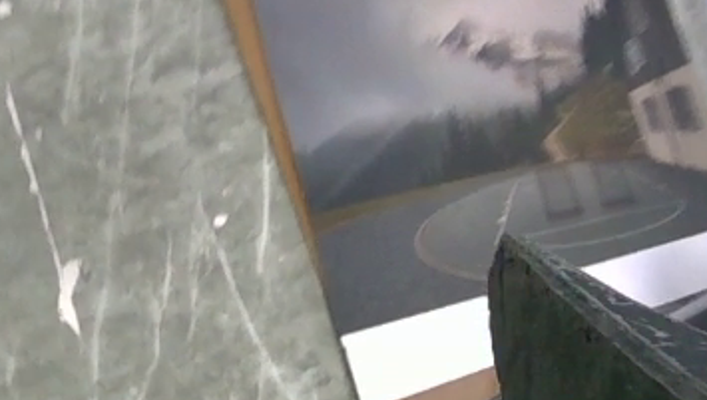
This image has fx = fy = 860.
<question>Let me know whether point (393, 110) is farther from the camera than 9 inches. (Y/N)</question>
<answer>Y.</answer>
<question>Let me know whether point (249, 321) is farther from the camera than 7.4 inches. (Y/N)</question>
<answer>Y.</answer>
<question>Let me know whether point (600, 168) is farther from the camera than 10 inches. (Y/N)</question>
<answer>Y.</answer>
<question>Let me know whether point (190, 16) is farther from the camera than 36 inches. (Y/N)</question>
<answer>N.</answer>
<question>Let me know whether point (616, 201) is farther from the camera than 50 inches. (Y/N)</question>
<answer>N.</answer>
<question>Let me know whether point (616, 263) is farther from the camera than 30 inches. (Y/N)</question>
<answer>N.</answer>
